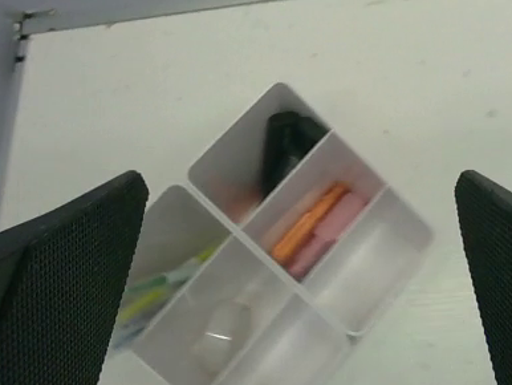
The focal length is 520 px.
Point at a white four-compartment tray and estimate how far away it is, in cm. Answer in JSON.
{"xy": [307, 323], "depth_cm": 40.9}
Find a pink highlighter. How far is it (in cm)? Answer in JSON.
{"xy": [321, 236], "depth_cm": 41.7}
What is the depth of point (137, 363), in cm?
41.3
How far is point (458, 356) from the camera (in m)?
0.40
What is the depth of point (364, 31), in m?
0.53
